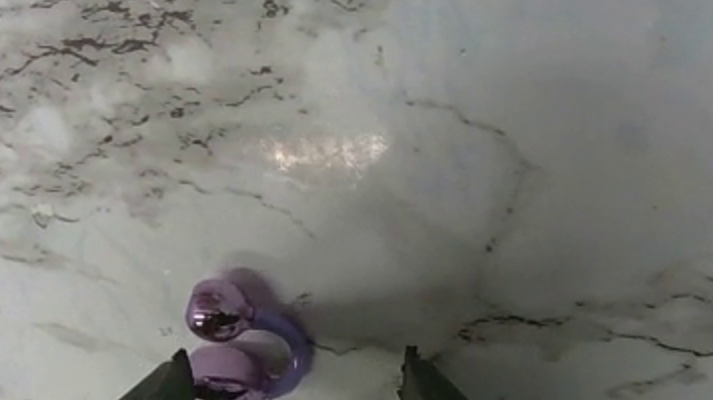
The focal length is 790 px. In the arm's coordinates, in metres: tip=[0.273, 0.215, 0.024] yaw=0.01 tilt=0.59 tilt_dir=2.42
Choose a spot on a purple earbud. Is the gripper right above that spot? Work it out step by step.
Purple earbud: at (233, 377)
Where the gripper would land: (326, 348)
Offset right in the image ~ -0.013 m
Offset up in the image ~ -0.002 m
Image right, in the arm's axes = (cos(yaw), sin(yaw)) = (cos(0.01), sin(0.01)) = (1.000, 0.010)
Image up, in the arm's axes = (-sin(yaw), cos(yaw)) = (-0.010, 1.000)
Move = offset right * image right + offset up * image up = -0.013 * (1.000, 0.010) + (-0.002) * (-0.010, 1.000) = (-0.013, -0.002) m
New position = tip + move = (0.273, 0.215) + (-0.013, -0.002) = (0.260, 0.213) m
Length of the move = sqrt((-0.013)**2 + (-0.002)**2) = 0.013 m
Lined up (within 0.02 m)? 0.013 < 0.02, so yes
